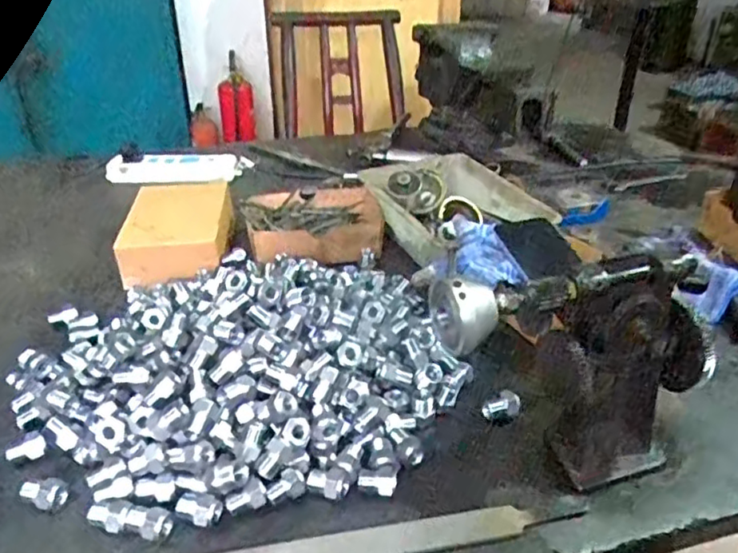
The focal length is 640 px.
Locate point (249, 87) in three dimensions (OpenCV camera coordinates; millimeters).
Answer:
(-442, -700, 2364)

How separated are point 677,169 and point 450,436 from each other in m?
0.786

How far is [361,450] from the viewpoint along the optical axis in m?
0.504

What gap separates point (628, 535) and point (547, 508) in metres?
0.059

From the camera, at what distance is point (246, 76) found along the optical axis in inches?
95.62

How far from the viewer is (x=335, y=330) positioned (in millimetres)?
568

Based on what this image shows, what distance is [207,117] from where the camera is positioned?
2.430 m

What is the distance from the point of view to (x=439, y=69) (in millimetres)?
1207

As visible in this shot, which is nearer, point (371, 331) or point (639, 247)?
point (371, 331)

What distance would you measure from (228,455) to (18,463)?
0.562 ft

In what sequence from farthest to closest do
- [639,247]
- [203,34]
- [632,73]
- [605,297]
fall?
1. [203,34]
2. [632,73]
3. [639,247]
4. [605,297]

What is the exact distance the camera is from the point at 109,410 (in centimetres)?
51.7

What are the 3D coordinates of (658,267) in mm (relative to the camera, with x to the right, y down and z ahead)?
(204, -6, 450)

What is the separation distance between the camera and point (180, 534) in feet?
1.493

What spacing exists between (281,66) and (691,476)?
1819 mm

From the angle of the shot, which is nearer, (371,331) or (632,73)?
(371,331)

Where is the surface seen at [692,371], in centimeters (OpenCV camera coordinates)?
(24.1, 7.1, 47.7)

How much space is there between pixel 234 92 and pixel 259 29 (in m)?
0.244

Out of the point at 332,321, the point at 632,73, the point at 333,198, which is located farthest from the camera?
the point at 632,73

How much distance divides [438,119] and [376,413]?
84.5 cm

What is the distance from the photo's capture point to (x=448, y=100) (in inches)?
47.54

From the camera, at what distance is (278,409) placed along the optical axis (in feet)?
1.624

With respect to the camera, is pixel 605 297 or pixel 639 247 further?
pixel 639 247
